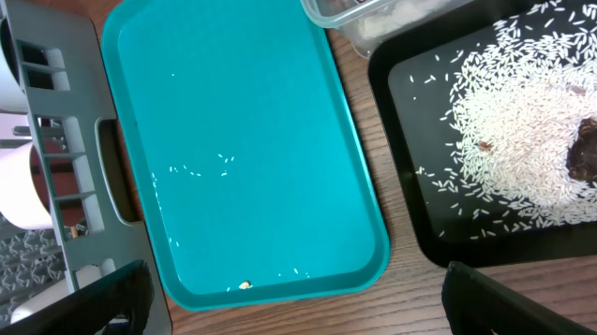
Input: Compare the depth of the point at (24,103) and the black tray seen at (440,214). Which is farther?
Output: The point at (24,103) is more distant.
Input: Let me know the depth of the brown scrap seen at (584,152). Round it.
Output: The depth is 22 cm.
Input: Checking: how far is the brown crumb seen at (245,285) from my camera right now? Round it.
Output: Approximately 36 cm.
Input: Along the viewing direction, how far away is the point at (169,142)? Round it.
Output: 39 cm.
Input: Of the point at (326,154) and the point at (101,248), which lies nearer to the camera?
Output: I'd say the point at (326,154).
